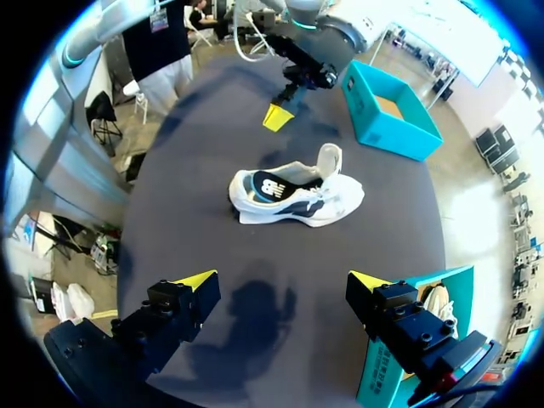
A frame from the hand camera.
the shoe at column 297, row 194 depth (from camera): 297 mm
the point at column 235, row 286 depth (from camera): 331 mm
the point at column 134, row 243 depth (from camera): 322 mm
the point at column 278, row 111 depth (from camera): 221 mm
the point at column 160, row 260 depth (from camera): 323 mm
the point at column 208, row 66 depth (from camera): 589 mm
